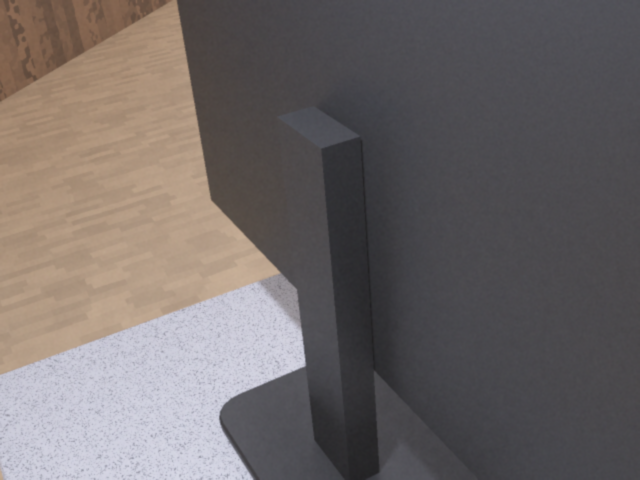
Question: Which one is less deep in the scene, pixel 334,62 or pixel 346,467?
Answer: pixel 334,62

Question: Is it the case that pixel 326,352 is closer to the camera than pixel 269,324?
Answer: yes

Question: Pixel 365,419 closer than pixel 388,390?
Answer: yes

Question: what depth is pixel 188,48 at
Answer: 26.8 in

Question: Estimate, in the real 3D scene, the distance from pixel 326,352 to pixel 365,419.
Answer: 2.4 in

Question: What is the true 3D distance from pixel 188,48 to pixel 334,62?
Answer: 10.4 in

